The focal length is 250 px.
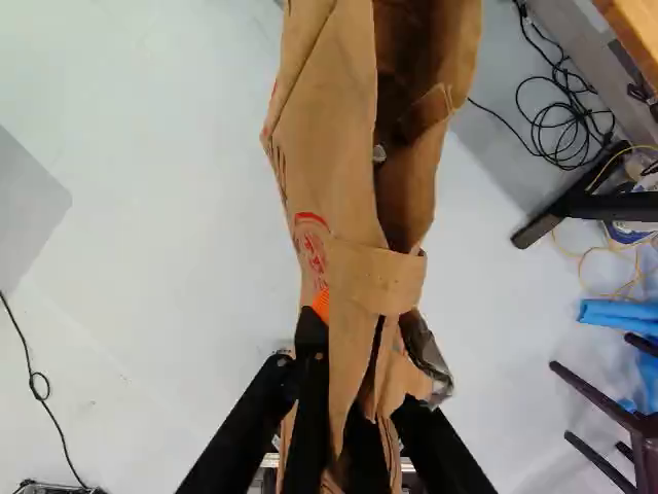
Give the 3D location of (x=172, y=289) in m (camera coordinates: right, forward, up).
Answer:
(-0.745, 1.078, -0.154)

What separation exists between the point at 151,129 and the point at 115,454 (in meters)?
1.63

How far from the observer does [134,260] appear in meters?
1.06

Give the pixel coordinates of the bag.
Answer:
[334, 196]

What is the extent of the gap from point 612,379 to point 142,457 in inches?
94.30

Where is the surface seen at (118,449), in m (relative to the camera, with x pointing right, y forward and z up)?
(-1.151, 1.208, -1.012)

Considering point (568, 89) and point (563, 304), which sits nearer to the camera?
point (568, 89)

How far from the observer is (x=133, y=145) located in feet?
3.21

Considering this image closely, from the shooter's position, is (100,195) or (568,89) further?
(100,195)

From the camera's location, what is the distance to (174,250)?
1.05 m

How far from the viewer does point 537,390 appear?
113.3cm

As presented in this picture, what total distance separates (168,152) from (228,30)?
521mm

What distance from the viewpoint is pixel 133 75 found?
0.93 m

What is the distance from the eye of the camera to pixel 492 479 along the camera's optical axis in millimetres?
1215

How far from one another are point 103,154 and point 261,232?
2.390ft

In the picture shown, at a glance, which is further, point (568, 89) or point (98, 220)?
point (98, 220)

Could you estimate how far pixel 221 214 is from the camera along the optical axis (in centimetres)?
102.2

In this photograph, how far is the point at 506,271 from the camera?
1039mm
